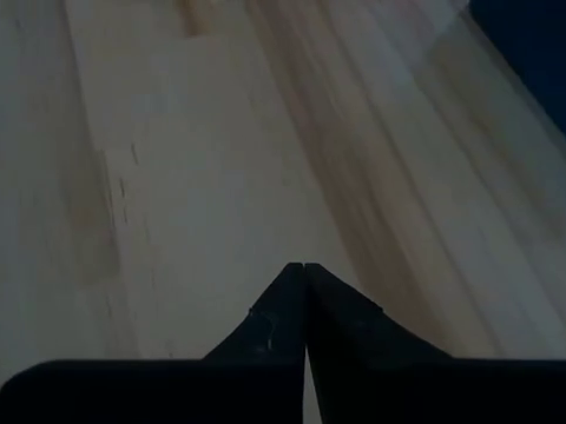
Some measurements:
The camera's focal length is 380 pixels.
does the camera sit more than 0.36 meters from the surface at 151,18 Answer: No
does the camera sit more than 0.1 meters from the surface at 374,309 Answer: No
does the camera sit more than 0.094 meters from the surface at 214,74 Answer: Yes
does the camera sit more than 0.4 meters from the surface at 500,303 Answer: No
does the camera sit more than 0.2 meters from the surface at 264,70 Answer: Yes
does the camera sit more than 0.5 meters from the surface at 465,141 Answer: No
